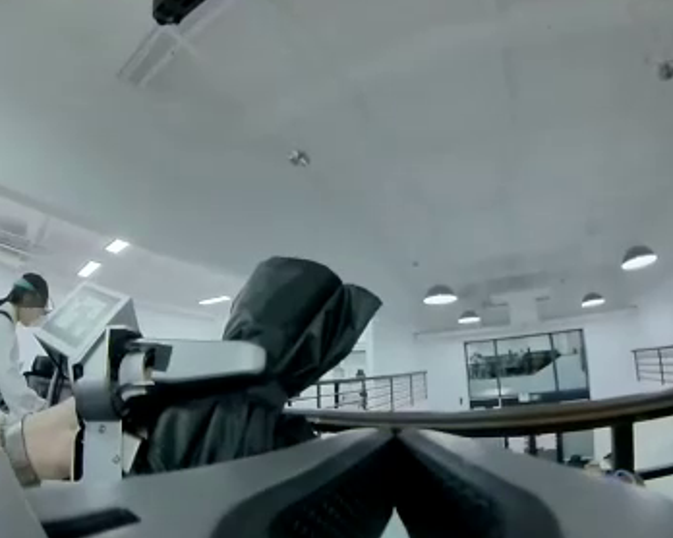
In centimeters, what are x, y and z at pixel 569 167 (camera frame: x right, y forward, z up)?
(298.0, 295.6, 140.8)

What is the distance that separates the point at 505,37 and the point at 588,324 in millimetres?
6906

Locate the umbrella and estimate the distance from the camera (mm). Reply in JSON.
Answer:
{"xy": [262, 341], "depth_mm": 212}

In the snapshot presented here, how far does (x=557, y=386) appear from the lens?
562.1 cm

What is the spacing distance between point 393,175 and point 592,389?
6960mm

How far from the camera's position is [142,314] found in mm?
6340

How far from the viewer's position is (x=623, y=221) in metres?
3.543

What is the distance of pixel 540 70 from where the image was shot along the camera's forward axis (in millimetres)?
1983

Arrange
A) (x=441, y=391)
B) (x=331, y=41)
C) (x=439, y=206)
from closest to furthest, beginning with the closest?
(x=331, y=41)
(x=439, y=206)
(x=441, y=391)

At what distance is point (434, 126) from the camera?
9.408 ft

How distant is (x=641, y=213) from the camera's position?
3.273 metres

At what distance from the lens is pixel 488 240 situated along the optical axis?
4.772 metres

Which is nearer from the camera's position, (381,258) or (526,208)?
(526,208)

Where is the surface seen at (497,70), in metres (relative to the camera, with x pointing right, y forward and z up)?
(1.380, 2.115, 1.859)

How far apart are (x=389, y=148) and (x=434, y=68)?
1.073m

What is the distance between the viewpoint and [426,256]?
17.700ft

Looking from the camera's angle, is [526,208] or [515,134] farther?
[526,208]

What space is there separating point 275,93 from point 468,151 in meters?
2.226
